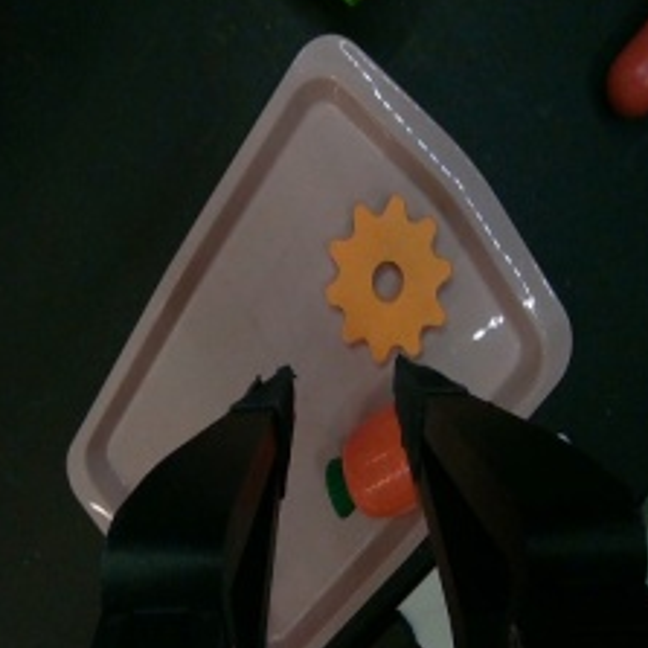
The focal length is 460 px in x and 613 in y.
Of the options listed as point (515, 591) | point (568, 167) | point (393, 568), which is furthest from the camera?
point (393, 568)

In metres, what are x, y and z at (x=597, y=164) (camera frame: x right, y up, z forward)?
(0.112, 0.049, 0.187)

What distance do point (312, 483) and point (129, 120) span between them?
15.4cm

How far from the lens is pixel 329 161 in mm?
198

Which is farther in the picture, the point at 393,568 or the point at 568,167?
the point at 393,568

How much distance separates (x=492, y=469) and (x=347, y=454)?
4.70 inches

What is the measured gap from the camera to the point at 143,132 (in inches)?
8.14

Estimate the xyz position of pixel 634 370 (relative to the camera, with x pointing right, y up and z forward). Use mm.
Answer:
(135, -15, 197)

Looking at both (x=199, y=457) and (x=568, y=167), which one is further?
(x=568, y=167)

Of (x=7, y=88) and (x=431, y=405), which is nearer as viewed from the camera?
(x=431, y=405)

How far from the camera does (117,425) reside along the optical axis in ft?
0.763

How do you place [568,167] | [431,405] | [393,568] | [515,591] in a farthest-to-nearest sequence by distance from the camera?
1. [393,568]
2. [568,167]
3. [431,405]
4. [515,591]

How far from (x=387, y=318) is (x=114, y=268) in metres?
0.132

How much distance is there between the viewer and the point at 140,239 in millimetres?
215

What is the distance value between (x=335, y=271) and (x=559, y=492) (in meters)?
0.141

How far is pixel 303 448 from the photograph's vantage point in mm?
222

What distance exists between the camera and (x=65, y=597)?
0.253 meters

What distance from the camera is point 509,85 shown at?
0.611 ft

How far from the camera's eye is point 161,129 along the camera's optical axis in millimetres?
206

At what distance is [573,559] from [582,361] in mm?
149

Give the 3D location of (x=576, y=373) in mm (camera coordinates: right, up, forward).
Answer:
(112, -16, 200)

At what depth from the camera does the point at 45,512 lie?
0.247 meters

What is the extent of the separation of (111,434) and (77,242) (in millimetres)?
74
